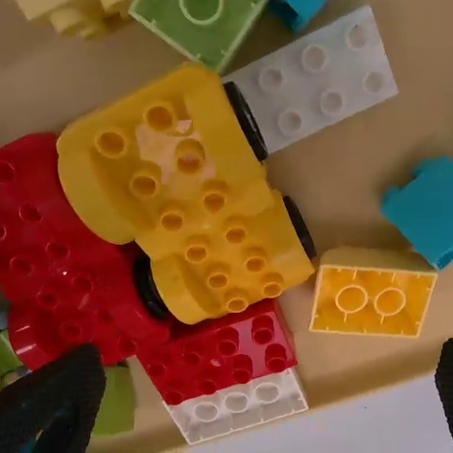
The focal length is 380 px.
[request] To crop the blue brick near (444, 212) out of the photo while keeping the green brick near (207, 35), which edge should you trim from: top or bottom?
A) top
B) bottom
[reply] B
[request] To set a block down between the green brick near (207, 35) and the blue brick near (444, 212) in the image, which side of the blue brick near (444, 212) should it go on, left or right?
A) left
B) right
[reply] A
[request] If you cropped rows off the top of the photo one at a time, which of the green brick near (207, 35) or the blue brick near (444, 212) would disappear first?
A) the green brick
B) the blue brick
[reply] A
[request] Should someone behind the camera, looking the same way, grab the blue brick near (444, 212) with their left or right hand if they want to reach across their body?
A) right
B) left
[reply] B
